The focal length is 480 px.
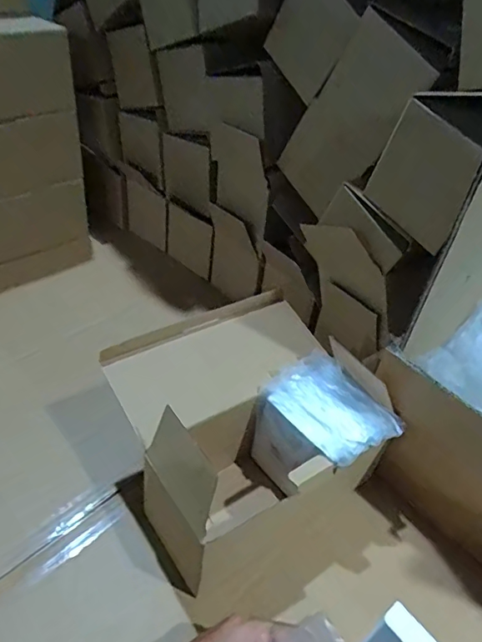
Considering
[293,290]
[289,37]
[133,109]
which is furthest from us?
[133,109]

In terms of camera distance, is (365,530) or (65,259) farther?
(65,259)

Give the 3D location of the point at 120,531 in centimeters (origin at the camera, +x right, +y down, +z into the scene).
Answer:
(-10.5, 18.3, 41.8)

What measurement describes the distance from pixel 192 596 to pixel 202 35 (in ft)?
1.863

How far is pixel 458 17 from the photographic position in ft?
1.165

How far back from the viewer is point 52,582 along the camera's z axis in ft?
1.283

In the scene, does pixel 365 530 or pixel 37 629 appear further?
pixel 365 530

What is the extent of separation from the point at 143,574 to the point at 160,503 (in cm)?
6.1

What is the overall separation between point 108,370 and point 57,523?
0.141 metres

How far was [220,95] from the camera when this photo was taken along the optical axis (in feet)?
1.859

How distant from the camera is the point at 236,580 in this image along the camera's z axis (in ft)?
1.323

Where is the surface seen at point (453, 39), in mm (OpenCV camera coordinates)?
(160, -212, 363)

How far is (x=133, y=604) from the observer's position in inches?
15.18

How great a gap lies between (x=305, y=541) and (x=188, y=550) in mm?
109

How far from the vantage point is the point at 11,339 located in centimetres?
69.5

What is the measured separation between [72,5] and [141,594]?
2.410 feet

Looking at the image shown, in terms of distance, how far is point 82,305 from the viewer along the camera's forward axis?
732 millimetres

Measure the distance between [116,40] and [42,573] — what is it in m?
0.597

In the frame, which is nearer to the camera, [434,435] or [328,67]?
[434,435]

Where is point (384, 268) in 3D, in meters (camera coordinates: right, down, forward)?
(0.136, -0.049, 0.455)

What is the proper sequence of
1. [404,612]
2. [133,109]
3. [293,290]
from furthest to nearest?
[133,109] → [293,290] → [404,612]

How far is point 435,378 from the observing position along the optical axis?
40.7cm

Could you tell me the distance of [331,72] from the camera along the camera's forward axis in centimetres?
45.9
